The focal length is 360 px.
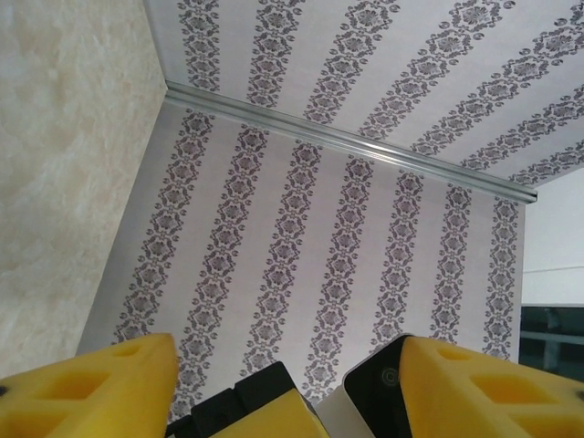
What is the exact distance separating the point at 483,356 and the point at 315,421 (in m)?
0.046

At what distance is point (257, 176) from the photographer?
0.838 m

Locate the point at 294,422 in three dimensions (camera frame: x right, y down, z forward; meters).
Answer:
(0.002, 0.053, 0.094)

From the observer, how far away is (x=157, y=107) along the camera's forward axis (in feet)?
2.424

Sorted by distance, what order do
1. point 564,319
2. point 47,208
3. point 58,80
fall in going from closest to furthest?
1. point 58,80
2. point 47,208
3. point 564,319

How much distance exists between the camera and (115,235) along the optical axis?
687 mm

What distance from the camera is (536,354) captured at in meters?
2.313

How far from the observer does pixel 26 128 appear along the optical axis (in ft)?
1.161

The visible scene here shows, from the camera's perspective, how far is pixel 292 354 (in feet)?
2.530

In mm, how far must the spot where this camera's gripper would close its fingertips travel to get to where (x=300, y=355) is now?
727

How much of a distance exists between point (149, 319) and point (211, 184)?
316 mm

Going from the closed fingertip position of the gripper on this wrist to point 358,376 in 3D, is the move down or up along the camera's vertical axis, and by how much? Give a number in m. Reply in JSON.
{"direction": "down", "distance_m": 0.038}

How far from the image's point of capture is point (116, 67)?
1.675 ft

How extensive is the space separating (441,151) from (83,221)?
767mm

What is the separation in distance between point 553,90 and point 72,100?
733 mm

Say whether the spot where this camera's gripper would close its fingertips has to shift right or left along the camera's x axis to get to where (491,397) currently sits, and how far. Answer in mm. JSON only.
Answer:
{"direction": "right", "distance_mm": 40}

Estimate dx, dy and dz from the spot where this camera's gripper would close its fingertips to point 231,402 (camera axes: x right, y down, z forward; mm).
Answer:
(-24, 43, 59)

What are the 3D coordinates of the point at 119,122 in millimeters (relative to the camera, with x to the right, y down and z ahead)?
(-267, -159, 571)

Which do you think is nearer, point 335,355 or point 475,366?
point 475,366

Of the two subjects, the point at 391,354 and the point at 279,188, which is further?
the point at 279,188

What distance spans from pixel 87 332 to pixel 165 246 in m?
0.224

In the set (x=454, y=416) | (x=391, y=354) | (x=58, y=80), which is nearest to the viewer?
(x=454, y=416)

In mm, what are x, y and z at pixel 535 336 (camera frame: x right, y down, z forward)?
(1594, 730, 2269)

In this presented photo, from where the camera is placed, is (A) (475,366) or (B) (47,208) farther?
(B) (47,208)

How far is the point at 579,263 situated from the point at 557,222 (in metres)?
0.111

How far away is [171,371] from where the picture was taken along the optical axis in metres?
0.088

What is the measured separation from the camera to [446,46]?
56.1 cm
